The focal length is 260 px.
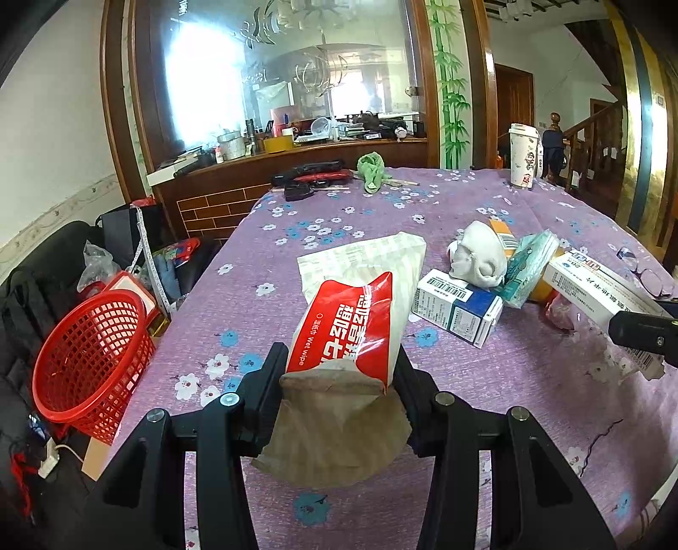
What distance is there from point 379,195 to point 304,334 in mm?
497

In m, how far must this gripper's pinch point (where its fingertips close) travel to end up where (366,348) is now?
0.043

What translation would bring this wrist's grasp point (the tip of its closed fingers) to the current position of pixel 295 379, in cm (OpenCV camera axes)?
(-1.5, 0.0, -4.3)

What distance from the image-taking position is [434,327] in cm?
22.2

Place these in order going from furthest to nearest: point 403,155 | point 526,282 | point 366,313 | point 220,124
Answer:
point 220,124 → point 403,155 → point 526,282 → point 366,313

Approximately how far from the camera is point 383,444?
0.255 feet

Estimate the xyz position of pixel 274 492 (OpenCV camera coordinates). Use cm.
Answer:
(-4.0, 13.2, 12.0)

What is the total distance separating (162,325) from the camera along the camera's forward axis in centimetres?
63.3

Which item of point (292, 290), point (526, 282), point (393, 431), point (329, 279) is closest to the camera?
point (393, 431)

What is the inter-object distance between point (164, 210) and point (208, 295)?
1.068 m

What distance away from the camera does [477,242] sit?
19.2cm

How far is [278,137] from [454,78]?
767 millimetres

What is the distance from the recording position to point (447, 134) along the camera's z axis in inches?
35.68

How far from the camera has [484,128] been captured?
0.779 m

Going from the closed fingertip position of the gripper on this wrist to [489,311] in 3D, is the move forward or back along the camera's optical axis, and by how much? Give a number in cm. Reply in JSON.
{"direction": "forward", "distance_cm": 5.2}

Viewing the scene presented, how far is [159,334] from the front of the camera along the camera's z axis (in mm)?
627

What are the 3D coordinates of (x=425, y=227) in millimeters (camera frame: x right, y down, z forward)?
(138, -85, 388)

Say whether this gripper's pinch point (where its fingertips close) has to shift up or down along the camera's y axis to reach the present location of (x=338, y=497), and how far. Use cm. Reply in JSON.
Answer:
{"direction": "down", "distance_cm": 9.5}

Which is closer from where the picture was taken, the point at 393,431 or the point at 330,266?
the point at 393,431

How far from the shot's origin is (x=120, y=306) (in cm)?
26.6

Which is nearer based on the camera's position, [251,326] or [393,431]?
[393,431]

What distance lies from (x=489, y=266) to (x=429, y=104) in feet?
2.792

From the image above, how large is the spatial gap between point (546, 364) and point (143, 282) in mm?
1064

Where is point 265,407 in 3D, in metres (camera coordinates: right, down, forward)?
(-0.023, 0.040, 0.074)

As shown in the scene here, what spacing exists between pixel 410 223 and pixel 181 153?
1.216m

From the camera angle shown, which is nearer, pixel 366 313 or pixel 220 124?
pixel 366 313

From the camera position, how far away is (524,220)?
0.395 m
